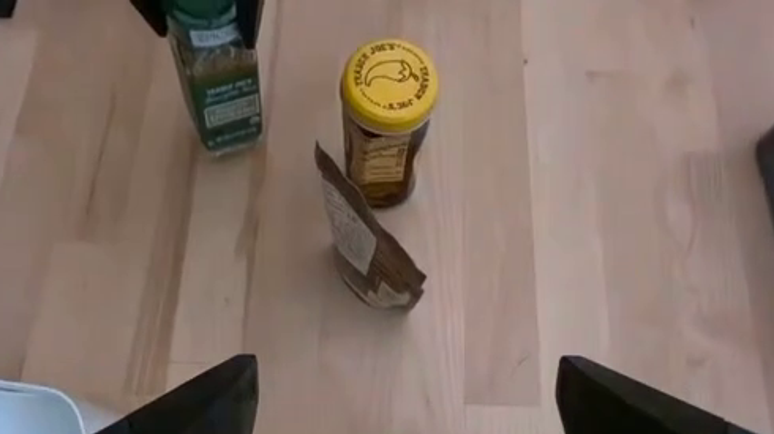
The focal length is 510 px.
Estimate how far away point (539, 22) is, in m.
0.395
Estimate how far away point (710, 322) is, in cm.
32.9
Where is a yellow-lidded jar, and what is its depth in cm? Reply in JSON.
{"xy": [390, 76], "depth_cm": 25.6}
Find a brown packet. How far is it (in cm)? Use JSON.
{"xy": [383, 276], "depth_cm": 27.3}
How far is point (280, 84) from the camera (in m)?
0.380
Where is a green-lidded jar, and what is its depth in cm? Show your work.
Position in the image: (215, 57)
Edge pixels: (180, 81), (256, 61)
Span in pixels = √((256 − 180)² + (81 − 61)²) = 79 px
Physical span ≈ 4.4 cm
Distance = focal length × physical span ÷ span in pixels = 510 × 4.4 ÷ 79 = 28.4 cm
